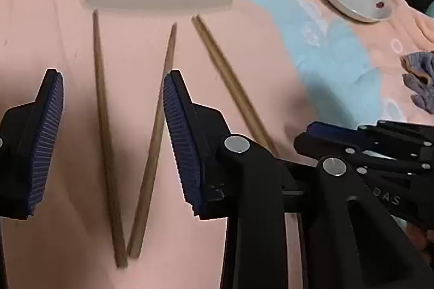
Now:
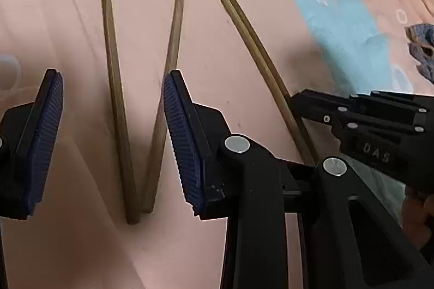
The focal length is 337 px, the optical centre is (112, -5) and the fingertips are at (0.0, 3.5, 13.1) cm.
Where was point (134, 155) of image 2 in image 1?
[124, 209]
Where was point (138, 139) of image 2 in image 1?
[127, 195]
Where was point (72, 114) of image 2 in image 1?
[68, 175]
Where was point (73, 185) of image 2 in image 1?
[69, 236]
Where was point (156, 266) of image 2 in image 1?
out of view
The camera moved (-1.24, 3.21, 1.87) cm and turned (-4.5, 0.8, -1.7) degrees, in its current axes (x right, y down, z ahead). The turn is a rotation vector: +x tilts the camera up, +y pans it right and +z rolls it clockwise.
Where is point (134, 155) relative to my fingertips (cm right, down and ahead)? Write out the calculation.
Match in image 1: (124, 209)
Lens distortion: too large to triangulate
Depth by eye ≈ 18.2 cm
Right of the camera ≈ 1.3 cm
Down from the camera ≈ 9.4 cm
Offset = (right, down, depth) - fingertips = (1.3, 9.4, 18.2) - (0.0, 3.5, 13.1) = (1.3, 5.9, 5.1) cm
Between the fingers? no
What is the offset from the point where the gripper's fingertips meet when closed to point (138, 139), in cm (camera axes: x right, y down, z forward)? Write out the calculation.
Match in image 1: (127, 195)
Lens distortion: noticeable, but triangulation still works here
Without the rotation = (127, 195) rotated by (4.5, -0.8, 1.7) degrees = (116, 161)
Parallax in x = 116 - 138 = -22 px
Pixels from centre = 116 - 112 = 4 px
Depth = (focal length * move right - pixels from centre * move ahead) / parallax = (337 * (-1.24) - 4 * 1.87) / (-22) = (-417.88 - 7.48) / (-22) = -425.36 / (-22) = 19.3 cm
Right of the camera ≈ 1.6 cm
Down from the camera ≈ 8.9 cm
Offset = (right, down, depth) - fingertips = (1.6, 8.9, 19.3) - (0.0, 3.5, 13.1) = (1.6, 5.4, 6.2) cm
Between the fingers? no
